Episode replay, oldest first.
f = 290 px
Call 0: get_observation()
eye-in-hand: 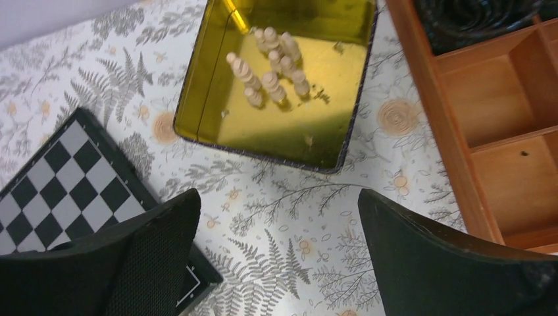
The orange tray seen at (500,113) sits 0.249 m from the gripper's fingertips.
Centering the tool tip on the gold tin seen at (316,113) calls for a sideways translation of 0.038 m to the right.
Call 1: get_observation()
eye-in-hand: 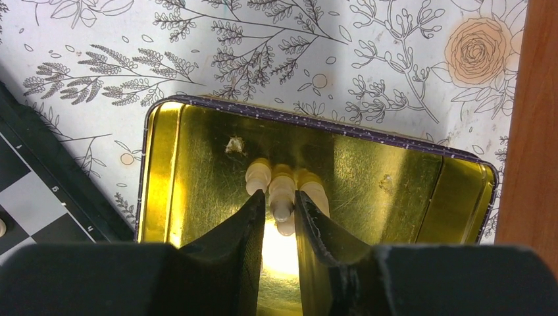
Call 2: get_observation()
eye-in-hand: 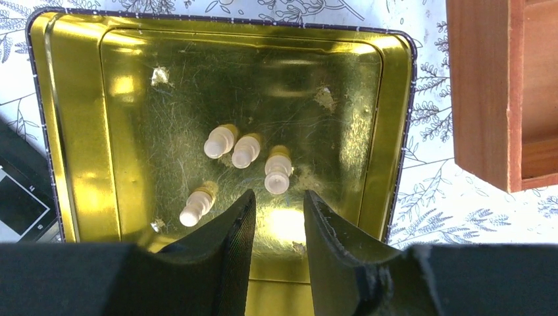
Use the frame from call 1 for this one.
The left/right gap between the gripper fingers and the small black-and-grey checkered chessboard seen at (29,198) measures 0.156 m to the left.
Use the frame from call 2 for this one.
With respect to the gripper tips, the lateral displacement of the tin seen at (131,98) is 0.093 m to the left.
